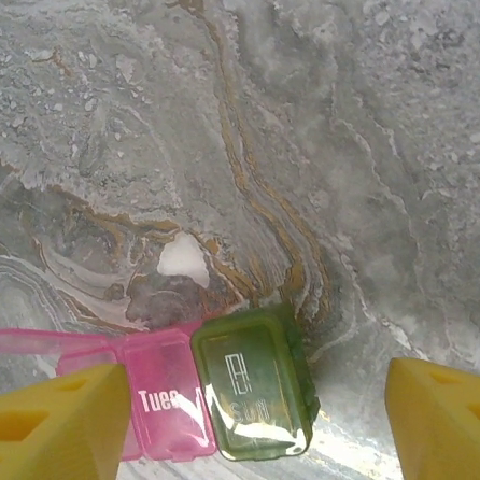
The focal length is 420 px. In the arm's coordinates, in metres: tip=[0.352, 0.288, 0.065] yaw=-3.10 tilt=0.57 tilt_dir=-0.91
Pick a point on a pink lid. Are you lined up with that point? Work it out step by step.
Pink lid: pixel (15, 342)
Spot straight below the gripper: (289, 350)
Offset right in the picture ~ -0.131 m
Offset up in the picture ~ -0.014 m
Picture right, in the arm's axes = (cos(yaw), sin(yaw)) = (cos(-3.10), sin(-3.10)) = (-0.999, -0.042)
Picture up, in the arm's axes = (-sin(yaw), cos(yaw)) = (0.042, -0.999)
Move = offset right * picture right + offset up * picture up = -0.131 * (-0.999, -0.042) + (-0.014) * (0.042, -0.999) = (0.130, 0.019) m
Target = tip + move = (0.352, 0.288) + (0.130, 0.019) = (0.482, 0.307) m
Distance to move = sqrt(0.130**2 + 0.019**2) = 0.131 m
Lined up (within 0.02 m)? 0.131 >= 0.02, so no
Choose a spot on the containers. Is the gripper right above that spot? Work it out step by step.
Containers: pixel (225, 389)
Spot straight below the gripper: (289, 350)
Offset right in the picture ~ -0.019 m
Offset up in the picture ~ -0.012 m
Picture right, in the arm's axes = (cos(yaw), sin(yaw)) = (cos(-3.10), sin(-3.10)) = (-0.999, -0.042)
Picture up, in the arm's axes = (-sin(yaw), cos(yaw)) = (0.042, -0.999)
Move = offset right * picture right + offset up * picture up = -0.019 * (-0.999, -0.042) + (-0.012) * (0.042, -0.999) = (0.018, 0.013) m
Target = tip + move = (0.352, 0.288) + (0.018, 0.013) = (0.370, 0.301) m
Distance to move = sqrt(0.018**2 + 0.013**2) = 0.022 m
Lined up (within 0.02 m)? 0.022 >= 0.02, so no
